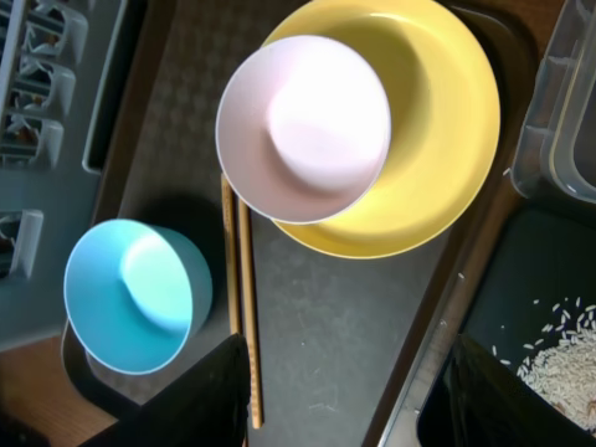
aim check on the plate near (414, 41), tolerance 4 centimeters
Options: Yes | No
No
